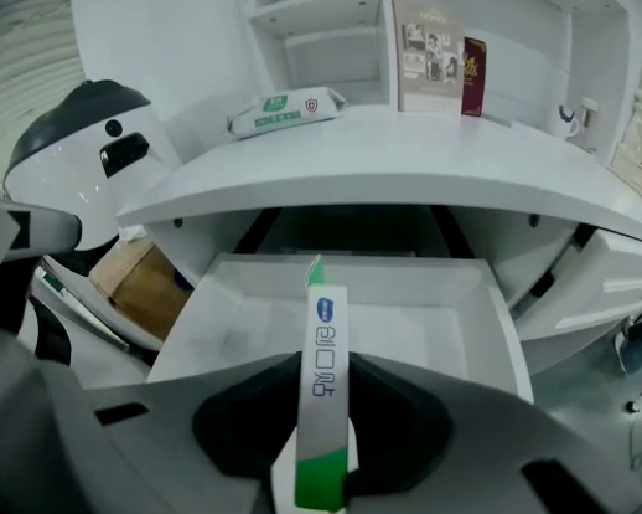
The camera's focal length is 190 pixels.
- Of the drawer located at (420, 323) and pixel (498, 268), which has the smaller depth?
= pixel (498, 268)
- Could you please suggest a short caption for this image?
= Gripper holding box by open drawer
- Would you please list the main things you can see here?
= There is a gripper, a white and green box, an open drawer, a white desk with shelves, a white and green packet, two upright book-like items, a mug, a brown box and part of a white and black robot.
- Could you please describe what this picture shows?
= A black gripper holds a slim white and green box in front of an open, empty-looking white drawer beneath a white desktop.
